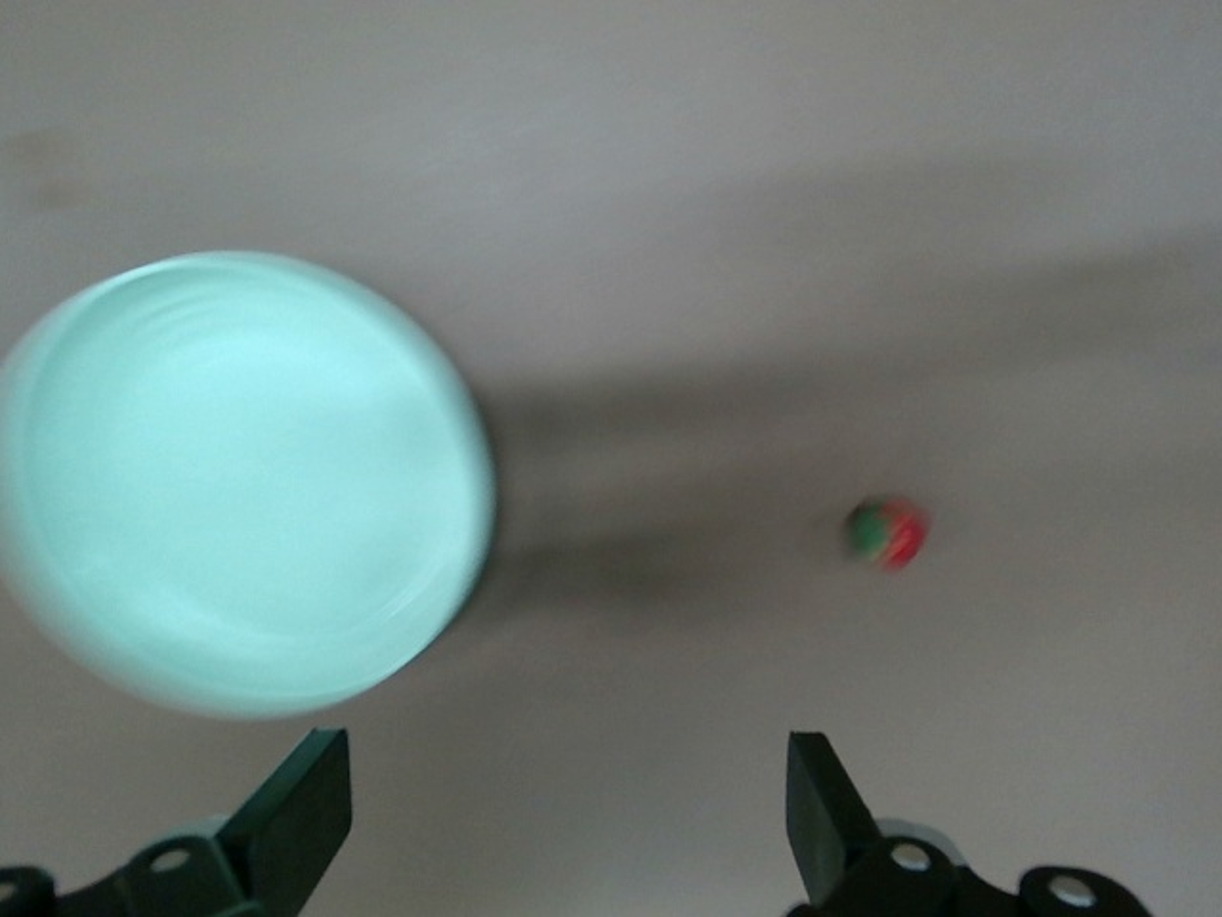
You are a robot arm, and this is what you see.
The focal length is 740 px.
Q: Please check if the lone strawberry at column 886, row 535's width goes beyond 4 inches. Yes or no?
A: no
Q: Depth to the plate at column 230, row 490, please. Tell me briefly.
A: Close to 13.1 inches.
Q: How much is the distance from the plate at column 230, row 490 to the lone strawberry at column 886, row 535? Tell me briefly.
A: Around 12.1 inches.
